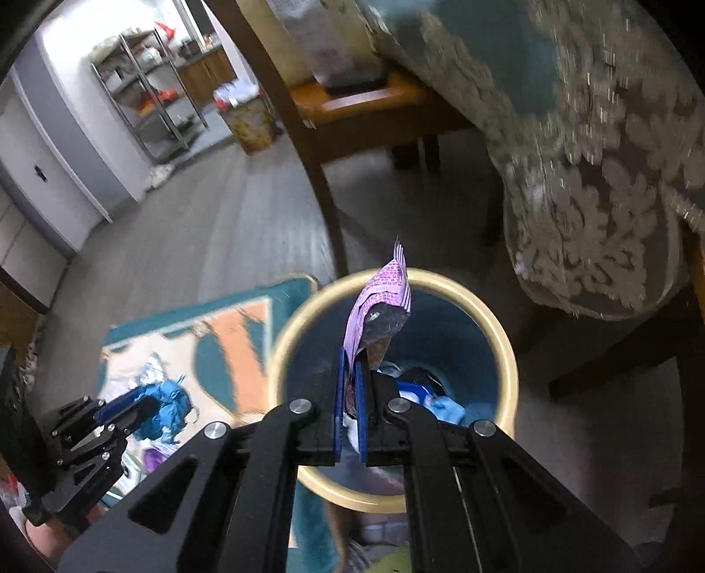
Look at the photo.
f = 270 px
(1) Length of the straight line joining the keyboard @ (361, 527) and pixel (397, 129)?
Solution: Not in view.
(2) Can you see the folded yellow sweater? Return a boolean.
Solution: False
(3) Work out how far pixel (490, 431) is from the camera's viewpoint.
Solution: About 64 millimeters.
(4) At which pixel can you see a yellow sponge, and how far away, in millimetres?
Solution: Yellow sponge not found.
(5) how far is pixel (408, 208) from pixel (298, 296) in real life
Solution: About 491 millimeters.
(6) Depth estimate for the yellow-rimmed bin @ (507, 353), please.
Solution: About 227 millimeters.
